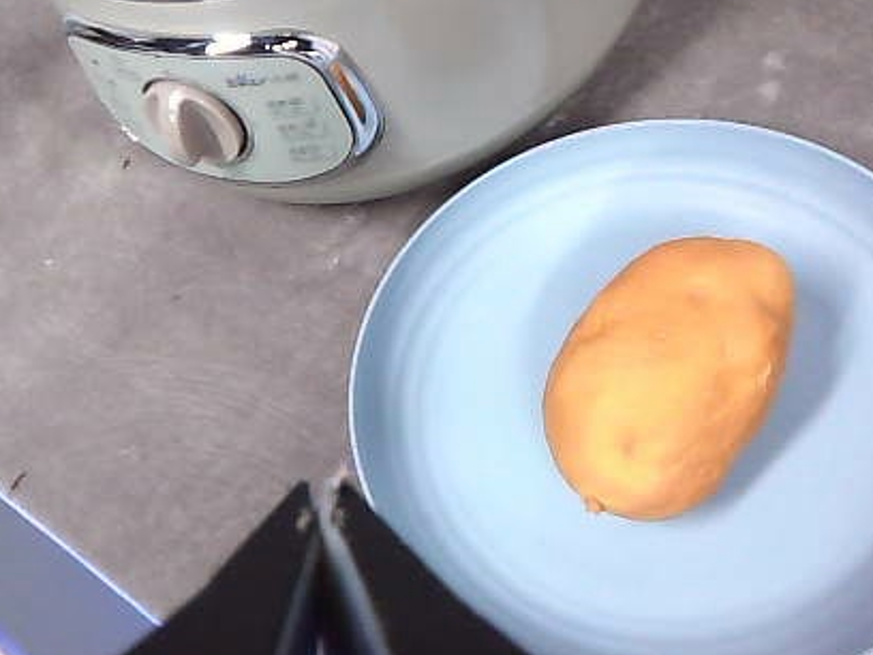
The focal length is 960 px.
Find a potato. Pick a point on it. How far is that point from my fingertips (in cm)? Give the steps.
Where the fingertips would meet: pixel (322, 506), depth ≈ 13.4 cm
Potato: pixel (664, 375), depth ≈ 27.3 cm
Ahead = object depth - fingertip depth = 27.3 - 13.4 = 13.9 cm
Right of the fingertips ≈ 9.6 cm
Down from the fingertips ≈ -1.0 cm
Total distance = sqrt(ahead^2 + right^2 + down^2) = sqrt(13.9^2 + 9.6^2 + (-1.0)^2) = 16.9 cm
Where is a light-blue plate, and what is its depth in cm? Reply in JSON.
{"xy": [850, 514], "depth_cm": 29.2}
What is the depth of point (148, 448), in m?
0.389
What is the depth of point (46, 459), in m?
0.402
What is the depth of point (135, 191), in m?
0.454
